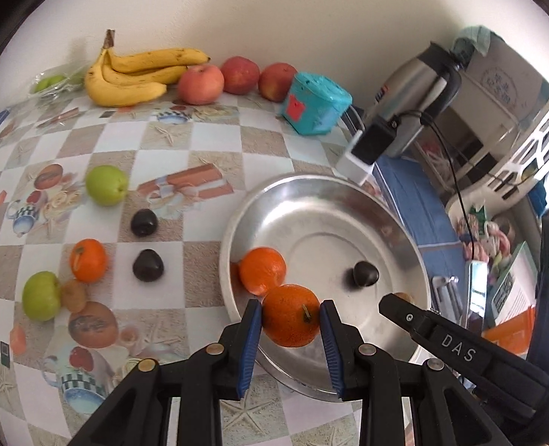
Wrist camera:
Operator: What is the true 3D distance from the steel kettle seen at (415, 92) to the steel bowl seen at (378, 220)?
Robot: About 284 mm.
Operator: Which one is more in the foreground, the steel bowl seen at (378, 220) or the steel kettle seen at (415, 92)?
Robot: The steel bowl.
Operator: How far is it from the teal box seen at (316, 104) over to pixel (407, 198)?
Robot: About 224 mm.
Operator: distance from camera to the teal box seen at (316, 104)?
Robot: About 299 mm.
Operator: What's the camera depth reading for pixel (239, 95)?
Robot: About 371 mm.
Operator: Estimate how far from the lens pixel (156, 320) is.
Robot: About 156 mm.
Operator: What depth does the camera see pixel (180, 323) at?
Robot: About 161 mm.
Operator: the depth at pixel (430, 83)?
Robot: About 296 mm.
